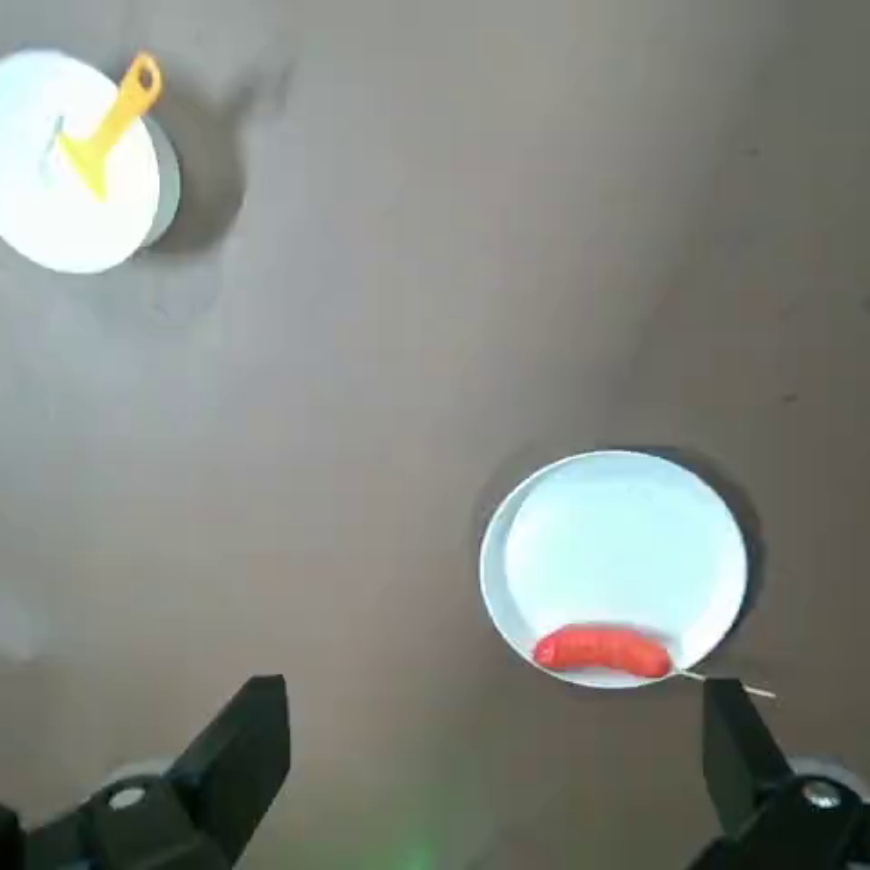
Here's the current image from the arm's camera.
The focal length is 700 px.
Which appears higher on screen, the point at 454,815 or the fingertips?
the fingertips

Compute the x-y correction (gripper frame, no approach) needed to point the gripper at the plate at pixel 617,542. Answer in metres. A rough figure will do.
right by 0.06 meters, down by 0.06 meters

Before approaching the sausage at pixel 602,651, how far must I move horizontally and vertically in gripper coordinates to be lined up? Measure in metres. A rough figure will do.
right by 0.05 meters, down by 0.13 meters

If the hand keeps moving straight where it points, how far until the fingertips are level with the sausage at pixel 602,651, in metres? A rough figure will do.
0.33 meters

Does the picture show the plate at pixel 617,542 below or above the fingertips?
above

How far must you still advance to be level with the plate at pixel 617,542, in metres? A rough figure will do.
0.34 meters

